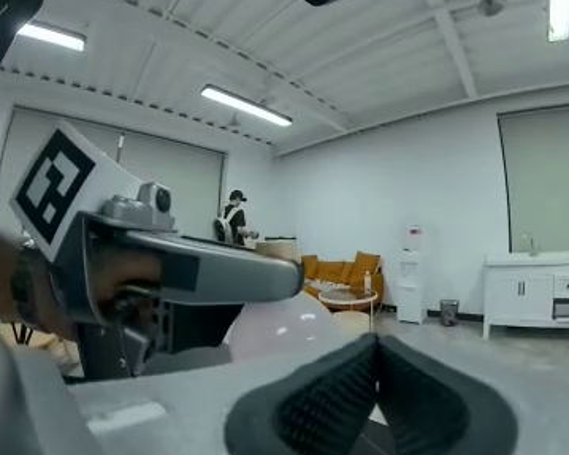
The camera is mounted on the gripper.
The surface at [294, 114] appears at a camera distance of 385.8 cm.
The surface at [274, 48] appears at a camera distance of 230.4 cm.
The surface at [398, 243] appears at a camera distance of 312.9 cm.
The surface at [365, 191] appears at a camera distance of 360.8 cm.
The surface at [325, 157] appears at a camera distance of 429.6 cm.
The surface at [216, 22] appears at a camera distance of 200.3 cm.
